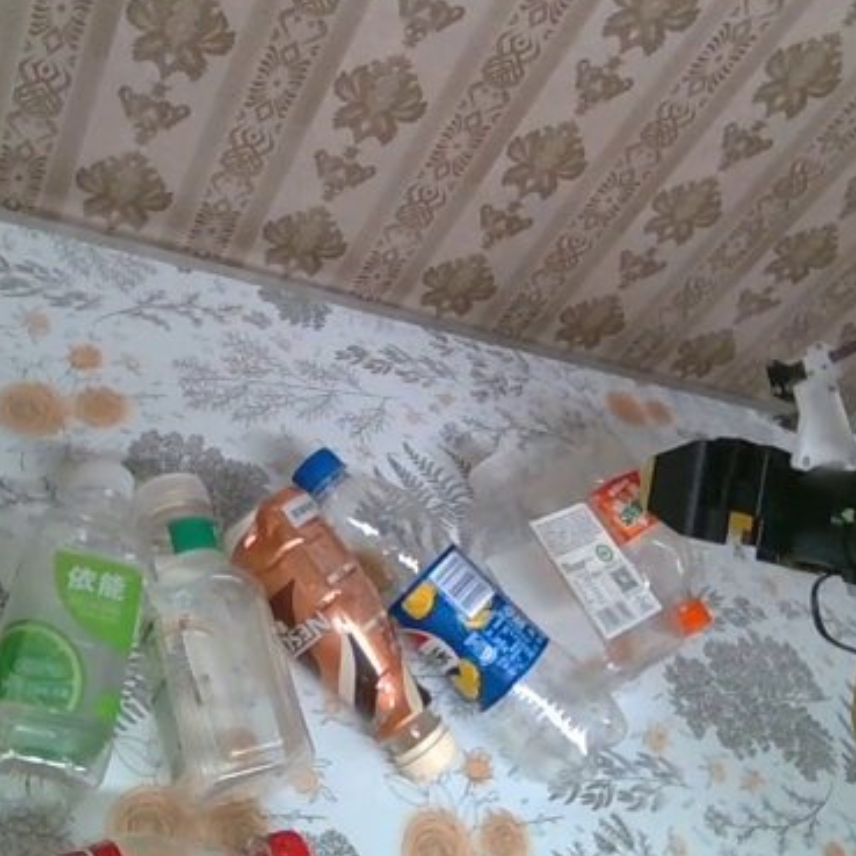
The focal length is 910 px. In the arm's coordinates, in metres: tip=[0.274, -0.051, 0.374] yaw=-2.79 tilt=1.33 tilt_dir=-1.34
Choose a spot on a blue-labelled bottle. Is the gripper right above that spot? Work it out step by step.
Blue-labelled bottle: pixel (548, 722)
Spot straight below the gripper: below the image
Gap right in the image ≈ 0.240 m
Gap up in the image ≈ 0.181 m
Image right, in the arm's axes = (cos(yaw), sin(yaw)) = (cos(-2.79), sin(-2.79)) = (-0.939, -0.344)
Image up, in the arm's axes = (-sin(yaw), cos(yaw)) = (0.344, -0.939)
Move = gap right × image right + gap up × image up = 0.240 × (-0.939, -0.344) + 0.181 × (0.344, -0.939) = (-0.163, -0.253) m
Target = tip + move = (0.274, -0.051) + (-0.163, -0.253) = (0.111, -0.304) m
Distance to move = √((-0.163)² + (-0.253)²) = 0.301 m
Lined up (within 0.02 m)? 0.301 ≥ 0.02, so no
